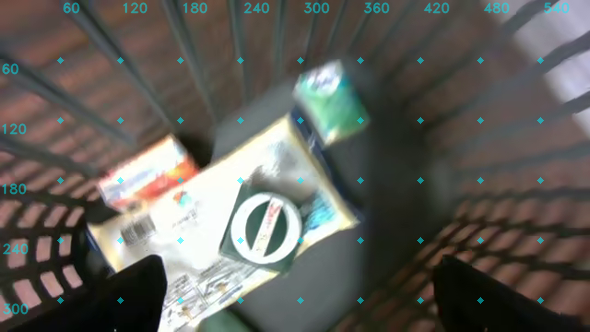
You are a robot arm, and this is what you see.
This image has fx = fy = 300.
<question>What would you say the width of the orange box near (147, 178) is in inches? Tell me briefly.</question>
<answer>Probably around 1.4 inches.</answer>
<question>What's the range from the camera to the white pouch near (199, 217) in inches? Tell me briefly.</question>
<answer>Roughly 10.1 inches from the viewpoint.</answer>
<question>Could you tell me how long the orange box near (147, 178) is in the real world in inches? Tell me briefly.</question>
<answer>That's around 2.9 inches.</answer>
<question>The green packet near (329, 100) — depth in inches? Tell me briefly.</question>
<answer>12.2 inches.</answer>
